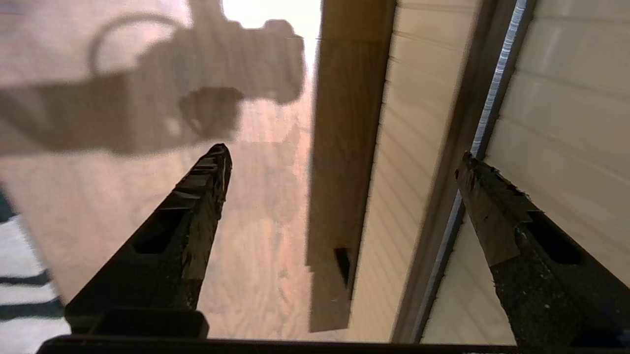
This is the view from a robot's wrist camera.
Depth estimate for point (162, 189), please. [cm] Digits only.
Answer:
43.6
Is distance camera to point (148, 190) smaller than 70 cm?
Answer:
Yes.
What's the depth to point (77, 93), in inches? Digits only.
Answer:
14.1
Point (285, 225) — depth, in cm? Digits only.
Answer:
50.3
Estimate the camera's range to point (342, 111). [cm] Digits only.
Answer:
42.3
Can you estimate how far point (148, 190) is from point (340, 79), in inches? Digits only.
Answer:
11.7
